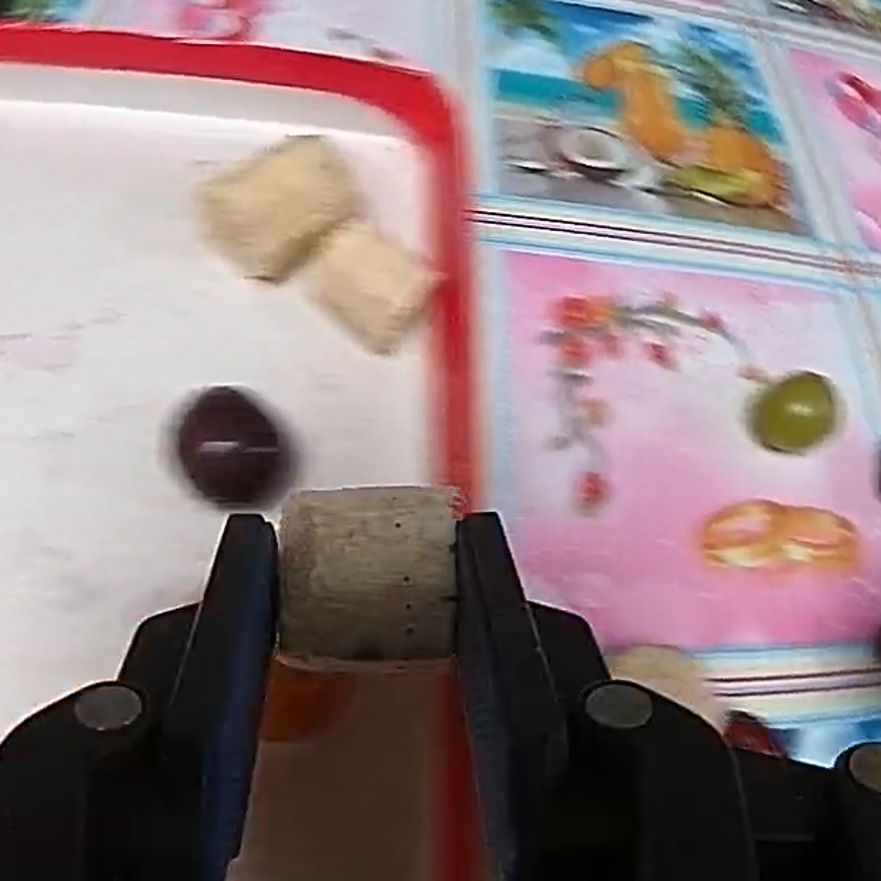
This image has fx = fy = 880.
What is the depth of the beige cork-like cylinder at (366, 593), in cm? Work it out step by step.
True size ≈ 2.6 cm
Opposite edges: (365, 671), (369, 487)
Apparent size = √((369 − 365)² + (671 − 487)²) = 184 px
Distance = focal length × true size ÷ apparent size = 880 × 2.6 ÷ 184 = 12.4 cm
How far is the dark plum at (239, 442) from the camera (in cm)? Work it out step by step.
True size ≈ 2.4 cm
Opposite edges: (189, 485), (269, 417)
Apparent size = √((269 − 189)² + (485 − 417)²) = 105 px
Distance = focal length × true size ÷ apparent size = 880 × 2.4 ÷ 105 = 20.1 cm
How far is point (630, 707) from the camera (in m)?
0.077
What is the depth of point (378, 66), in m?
0.277
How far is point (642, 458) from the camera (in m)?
0.235
